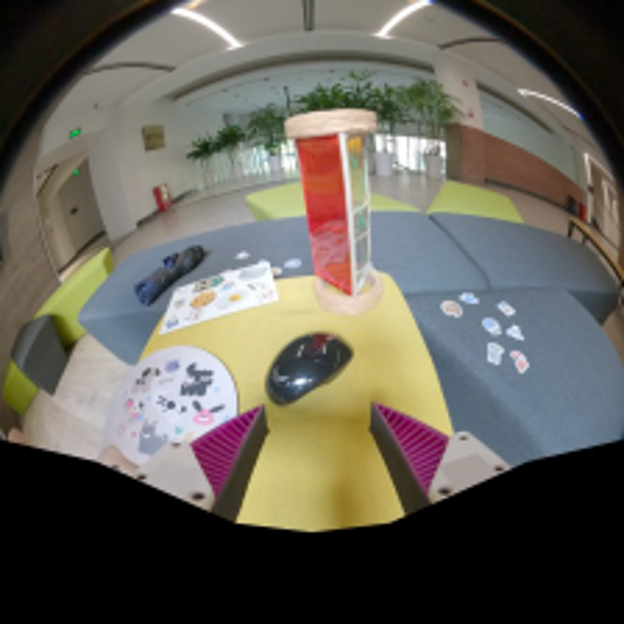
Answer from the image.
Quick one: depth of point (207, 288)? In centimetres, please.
43.1cm from the camera.
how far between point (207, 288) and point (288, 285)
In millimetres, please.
Looks like 161mm.
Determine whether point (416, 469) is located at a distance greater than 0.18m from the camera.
No
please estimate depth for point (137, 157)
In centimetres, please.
Around 309.6cm.
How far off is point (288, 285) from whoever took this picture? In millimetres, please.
Roughly 401mm.
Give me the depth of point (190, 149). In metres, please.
About 4.586m.
